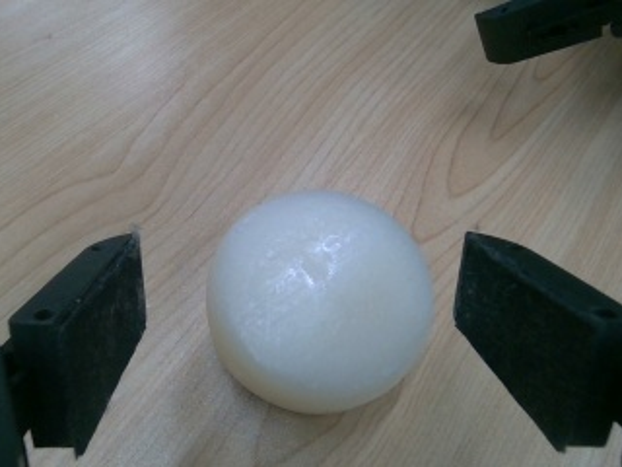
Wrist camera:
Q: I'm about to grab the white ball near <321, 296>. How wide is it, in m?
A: ~0.062 m
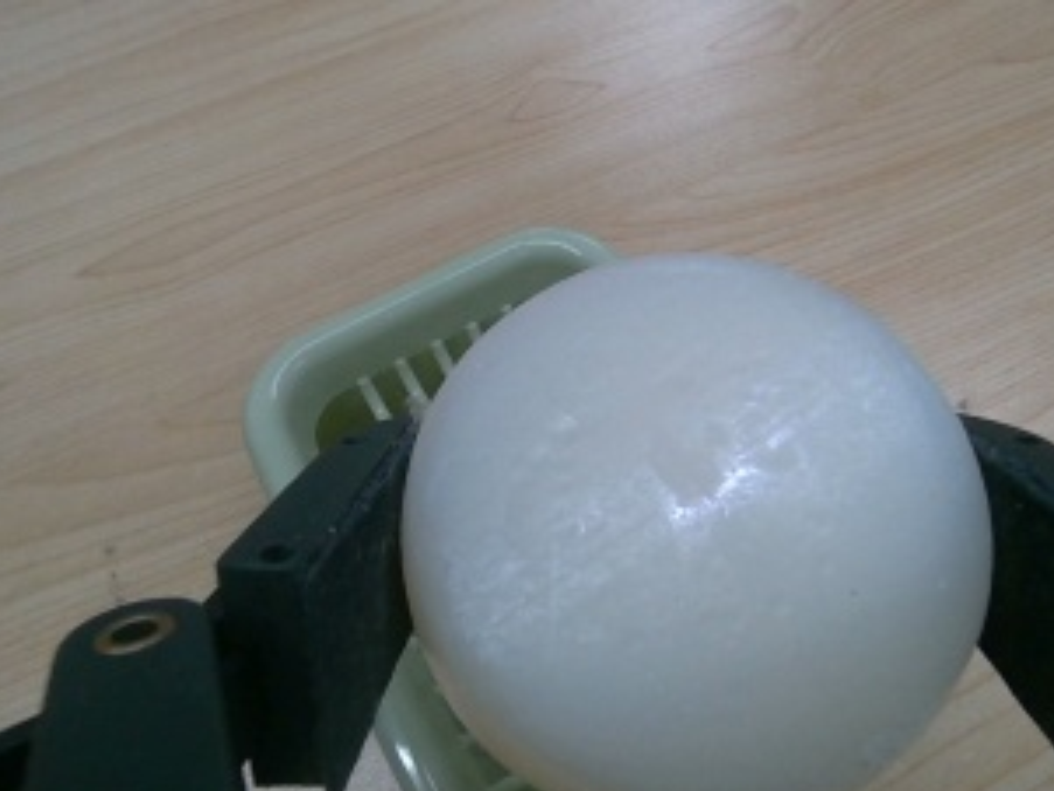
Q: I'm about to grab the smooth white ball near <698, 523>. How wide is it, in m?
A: ~0.059 m
